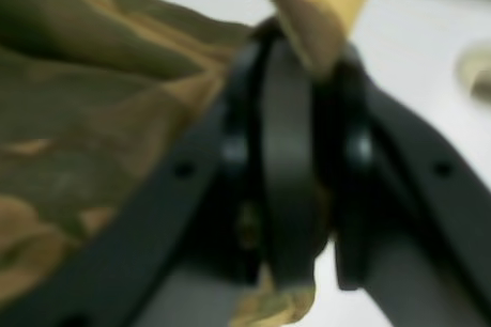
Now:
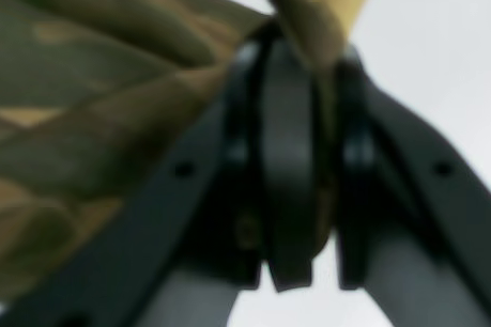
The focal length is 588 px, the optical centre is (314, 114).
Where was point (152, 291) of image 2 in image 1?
on the gripper
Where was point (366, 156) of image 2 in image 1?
on the gripper
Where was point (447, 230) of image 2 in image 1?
on the gripper
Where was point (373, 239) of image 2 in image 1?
on the gripper
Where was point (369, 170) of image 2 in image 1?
on the gripper
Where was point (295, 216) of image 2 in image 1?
on the gripper
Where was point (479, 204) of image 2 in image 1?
on the gripper
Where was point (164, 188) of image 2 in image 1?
on the gripper
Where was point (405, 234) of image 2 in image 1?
on the gripper
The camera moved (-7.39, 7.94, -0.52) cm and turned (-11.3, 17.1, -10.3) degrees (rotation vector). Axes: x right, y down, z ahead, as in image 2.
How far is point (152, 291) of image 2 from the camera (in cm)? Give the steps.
Same point in image 1: it moves with the camera, so can't triangulate
Depth: about 6.4 cm
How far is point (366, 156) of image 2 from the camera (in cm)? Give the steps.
Same point in image 1: it moves with the camera, so can't triangulate
Depth: about 9.2 cm
